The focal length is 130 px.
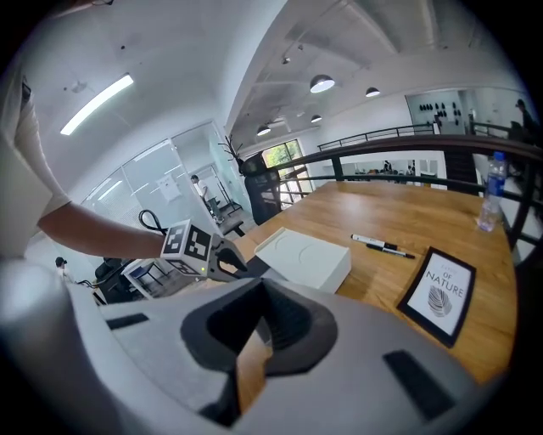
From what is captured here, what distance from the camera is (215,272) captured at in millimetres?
248

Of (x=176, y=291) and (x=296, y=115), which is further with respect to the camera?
(x=296, y=115)

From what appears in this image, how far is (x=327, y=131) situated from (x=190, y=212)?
6.91 m

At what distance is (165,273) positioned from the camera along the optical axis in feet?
7.26

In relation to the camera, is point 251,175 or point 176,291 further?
point 176,291

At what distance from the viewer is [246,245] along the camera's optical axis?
0.61 meters

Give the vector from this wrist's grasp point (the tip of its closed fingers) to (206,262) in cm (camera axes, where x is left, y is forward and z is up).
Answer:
(9.8, 10.0, -2.7)

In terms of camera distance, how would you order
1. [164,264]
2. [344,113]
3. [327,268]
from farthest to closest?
1. [344,113]
2. [164,264]
3. [327,268]

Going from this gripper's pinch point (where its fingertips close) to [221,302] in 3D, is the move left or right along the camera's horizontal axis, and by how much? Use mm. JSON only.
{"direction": "left", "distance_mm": 19}

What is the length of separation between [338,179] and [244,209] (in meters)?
2.95

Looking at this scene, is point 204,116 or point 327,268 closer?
point 327,268

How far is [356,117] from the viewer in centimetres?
391.1

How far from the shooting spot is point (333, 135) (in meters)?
5.25

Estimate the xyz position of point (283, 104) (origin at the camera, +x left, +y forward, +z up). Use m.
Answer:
(-0.701, 4.138, 4.504)

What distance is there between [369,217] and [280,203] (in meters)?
0.63

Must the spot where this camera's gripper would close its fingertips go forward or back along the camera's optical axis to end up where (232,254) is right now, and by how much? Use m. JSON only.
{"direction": "forward", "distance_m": 0.198}

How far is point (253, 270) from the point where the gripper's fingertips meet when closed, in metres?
0.32

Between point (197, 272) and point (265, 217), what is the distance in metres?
1.00

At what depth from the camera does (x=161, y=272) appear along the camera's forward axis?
2.14 meters

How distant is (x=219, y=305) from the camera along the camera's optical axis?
2.47 inches

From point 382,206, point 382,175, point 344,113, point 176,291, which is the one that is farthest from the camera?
point 344,113

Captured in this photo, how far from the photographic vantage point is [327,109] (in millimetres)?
4507

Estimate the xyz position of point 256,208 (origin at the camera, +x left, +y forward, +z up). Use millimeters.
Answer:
(95, 1254, 80)

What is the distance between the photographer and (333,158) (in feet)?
2.96

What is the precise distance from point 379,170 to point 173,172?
257.39 inches

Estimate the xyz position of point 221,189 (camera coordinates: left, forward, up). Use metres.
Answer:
(1.538, 4.176, 0.941)

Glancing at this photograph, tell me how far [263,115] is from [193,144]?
10.352 ft
